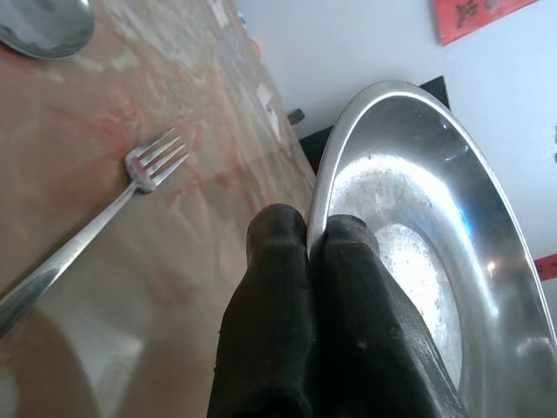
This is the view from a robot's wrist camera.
Can you estimate how far pixel (197, 259) is from pixel (93, 306)? Answer in inches. Tell me briefly. Estimated: 3.2 in.
Can you estimate how far pixel (15, 52) is from pixel (171, 182)? Answer in inches. Tell me briefly. Estimated: 3.6 in.
Can you estimate how far pixel (346, 177) is from pixel (22, 309)? Answer in inches. Tell me briefly. Estimated: 4.7 in.
am i right that pixel (171, 182) is further from camera than pixel (93, 306) Yes
